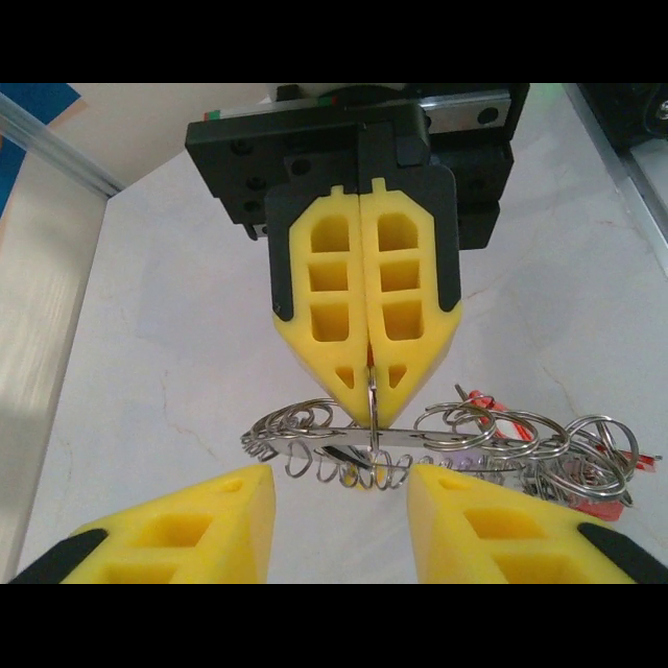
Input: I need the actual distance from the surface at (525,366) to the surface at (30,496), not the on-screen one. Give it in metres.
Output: About 0.634 m
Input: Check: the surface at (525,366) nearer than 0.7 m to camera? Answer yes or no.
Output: Yes
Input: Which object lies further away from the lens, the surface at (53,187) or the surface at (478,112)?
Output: The surface at (53,187)
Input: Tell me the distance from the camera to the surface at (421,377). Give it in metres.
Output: About 0.109 m
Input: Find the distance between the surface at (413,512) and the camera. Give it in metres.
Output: About 0.087 m
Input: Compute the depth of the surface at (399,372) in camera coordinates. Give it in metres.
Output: About 0.111 m
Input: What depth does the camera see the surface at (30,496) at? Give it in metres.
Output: About 0.547 m
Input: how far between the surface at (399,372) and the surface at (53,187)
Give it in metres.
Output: About 0.831 m
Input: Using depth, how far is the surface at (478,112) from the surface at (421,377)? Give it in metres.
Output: About 0.082 m
